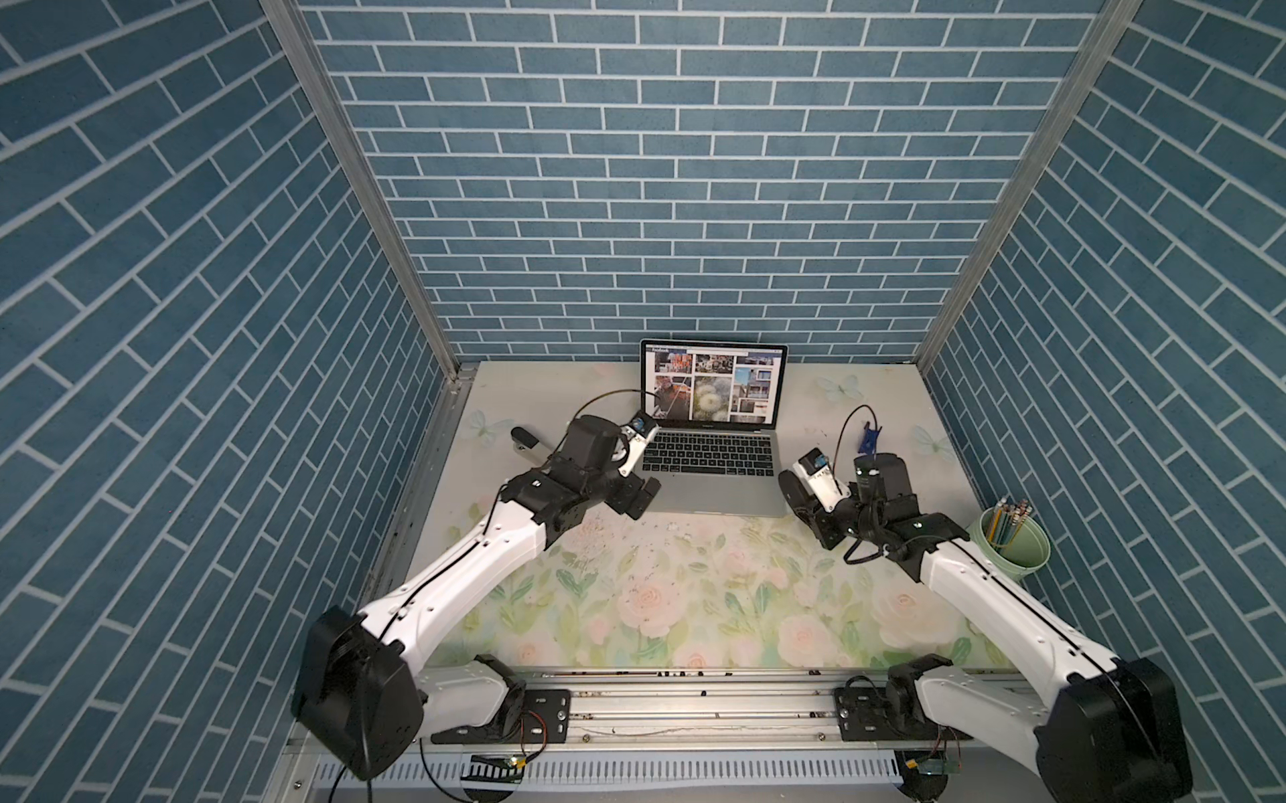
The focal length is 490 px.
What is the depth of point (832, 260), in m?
1.043
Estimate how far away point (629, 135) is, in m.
0.847
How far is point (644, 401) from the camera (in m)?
1.070
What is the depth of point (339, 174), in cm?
85.8
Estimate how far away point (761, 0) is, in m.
0.712
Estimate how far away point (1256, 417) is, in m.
0.559
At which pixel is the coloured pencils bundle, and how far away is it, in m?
(1008, 517), 0.781 m
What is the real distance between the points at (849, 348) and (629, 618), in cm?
82.8
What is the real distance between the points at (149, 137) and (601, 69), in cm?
56.9
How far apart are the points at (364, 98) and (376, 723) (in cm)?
90.2
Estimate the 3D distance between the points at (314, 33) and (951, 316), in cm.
129.9
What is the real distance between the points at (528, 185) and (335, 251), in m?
0.349
